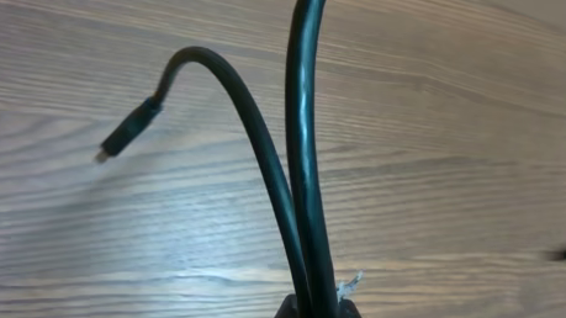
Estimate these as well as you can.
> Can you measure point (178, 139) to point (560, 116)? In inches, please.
22.8 in
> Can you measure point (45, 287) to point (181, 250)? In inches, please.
3.7 in
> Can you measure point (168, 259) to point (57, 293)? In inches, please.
3.0 in
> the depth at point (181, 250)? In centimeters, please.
33.2 cm
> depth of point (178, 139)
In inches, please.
14.1 in
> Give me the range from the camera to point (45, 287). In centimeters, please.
29.4 cm
